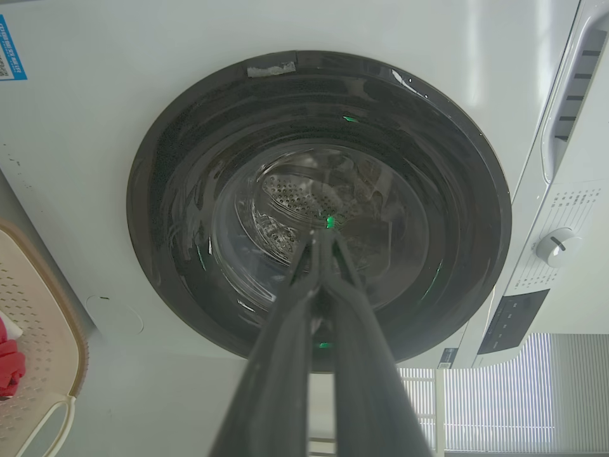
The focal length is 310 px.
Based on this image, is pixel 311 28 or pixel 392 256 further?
pixel 392 256

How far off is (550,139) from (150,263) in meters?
0.556

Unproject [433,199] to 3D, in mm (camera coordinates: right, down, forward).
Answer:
(162, -36, 379)

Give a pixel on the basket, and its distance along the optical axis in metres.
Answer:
(6,279), 0.415 metres

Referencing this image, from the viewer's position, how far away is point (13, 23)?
348 millimetres

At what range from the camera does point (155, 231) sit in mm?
447

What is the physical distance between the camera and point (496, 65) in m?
0.296

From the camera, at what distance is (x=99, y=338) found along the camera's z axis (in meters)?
0.706

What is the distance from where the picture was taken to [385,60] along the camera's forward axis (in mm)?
307

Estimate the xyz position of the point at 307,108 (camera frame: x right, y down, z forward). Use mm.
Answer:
(3, -129, 331)

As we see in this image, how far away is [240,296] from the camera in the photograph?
52.2 centimetres

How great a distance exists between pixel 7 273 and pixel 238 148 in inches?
13.29

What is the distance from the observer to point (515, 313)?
0.519 m

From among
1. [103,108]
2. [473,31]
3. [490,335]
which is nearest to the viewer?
[473,31]

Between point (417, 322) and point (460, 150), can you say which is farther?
point (417, 322)

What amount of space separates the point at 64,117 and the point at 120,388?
2.170 feet

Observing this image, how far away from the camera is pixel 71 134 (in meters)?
0.416

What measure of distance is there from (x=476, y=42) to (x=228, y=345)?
553 millimetres
